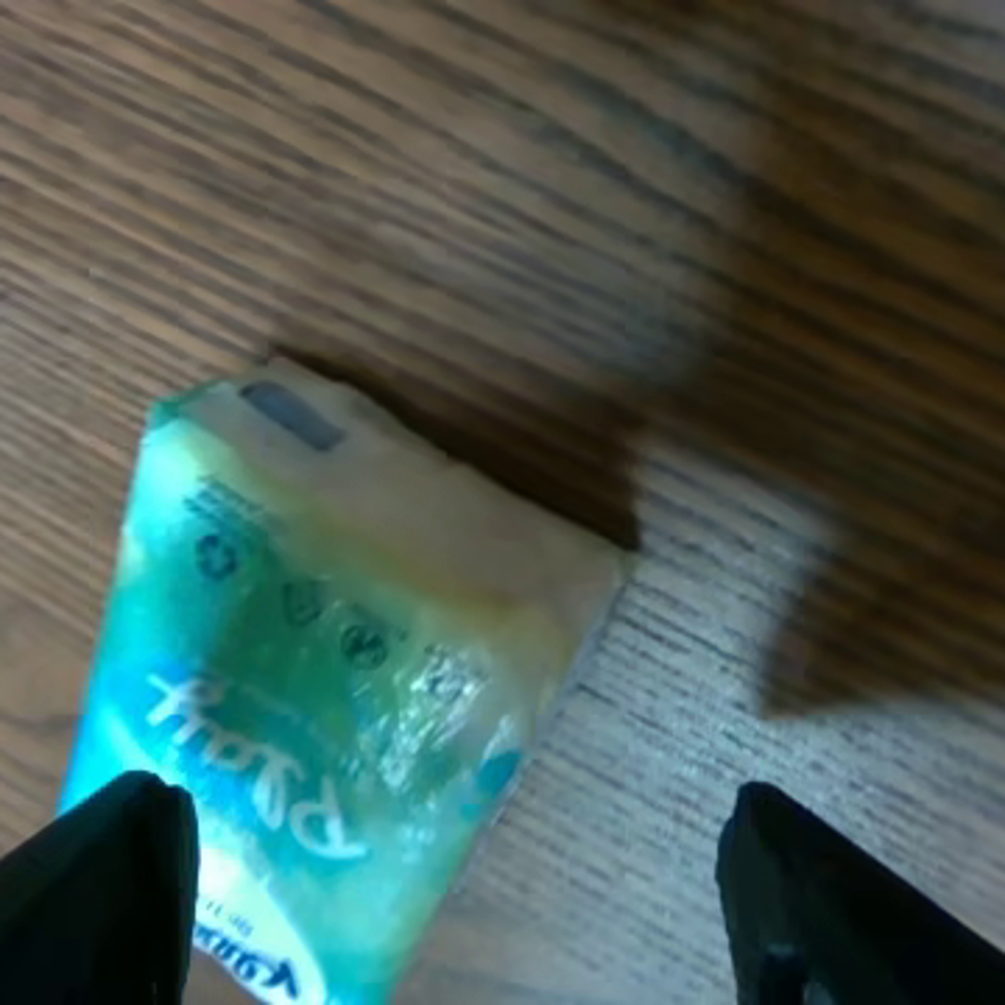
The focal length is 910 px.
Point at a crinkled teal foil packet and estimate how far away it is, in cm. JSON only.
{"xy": [355, 609], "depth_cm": 8.9}
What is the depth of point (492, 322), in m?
0.103
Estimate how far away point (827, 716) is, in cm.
10.5
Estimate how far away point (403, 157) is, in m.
0.100
